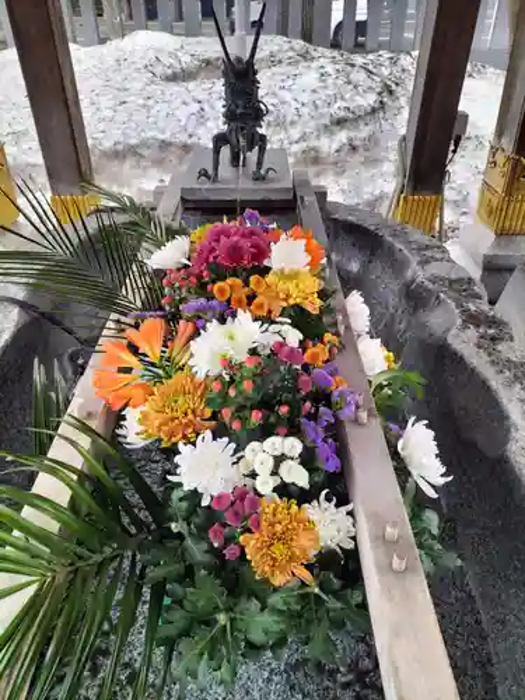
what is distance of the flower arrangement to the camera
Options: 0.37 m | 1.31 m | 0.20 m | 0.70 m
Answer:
1.31 m
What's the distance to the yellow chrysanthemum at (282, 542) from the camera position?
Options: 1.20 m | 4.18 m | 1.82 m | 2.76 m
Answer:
1.20 m
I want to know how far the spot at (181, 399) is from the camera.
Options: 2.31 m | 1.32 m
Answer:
1.32 m
